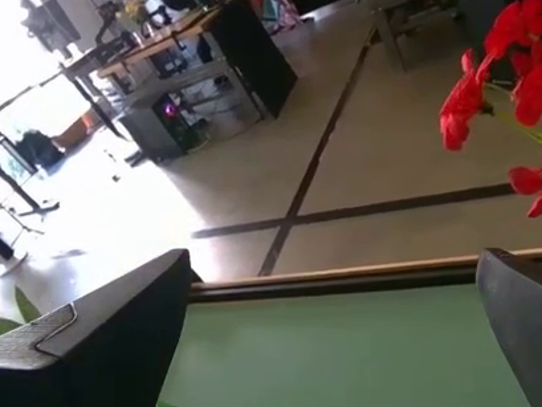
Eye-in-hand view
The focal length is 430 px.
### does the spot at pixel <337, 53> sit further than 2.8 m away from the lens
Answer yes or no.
Yes

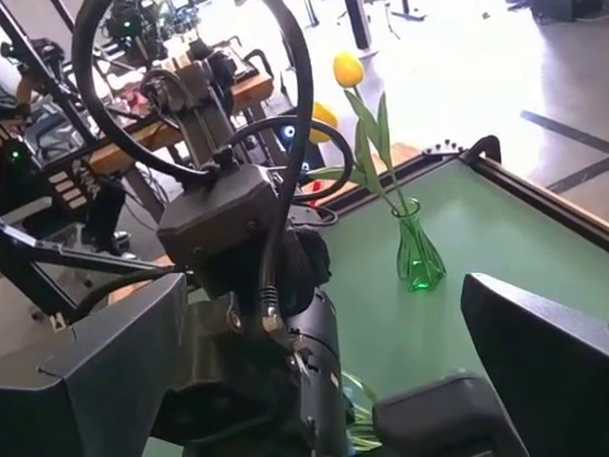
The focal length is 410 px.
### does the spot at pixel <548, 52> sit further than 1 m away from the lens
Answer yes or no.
Yes

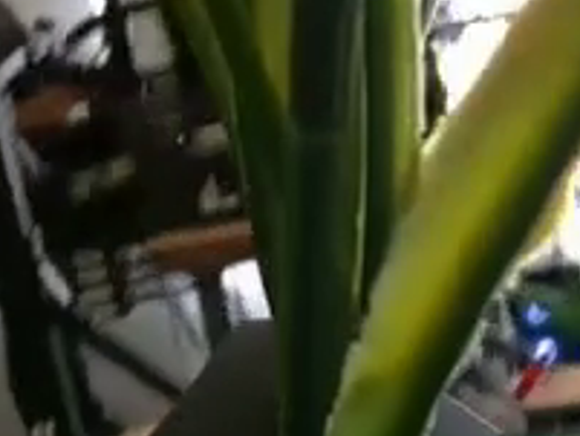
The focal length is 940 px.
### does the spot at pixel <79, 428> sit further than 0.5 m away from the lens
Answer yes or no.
Yes

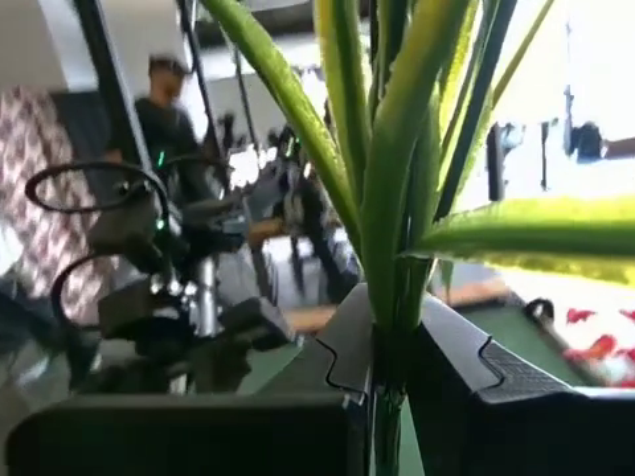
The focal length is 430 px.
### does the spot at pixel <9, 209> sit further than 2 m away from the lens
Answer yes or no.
Yes

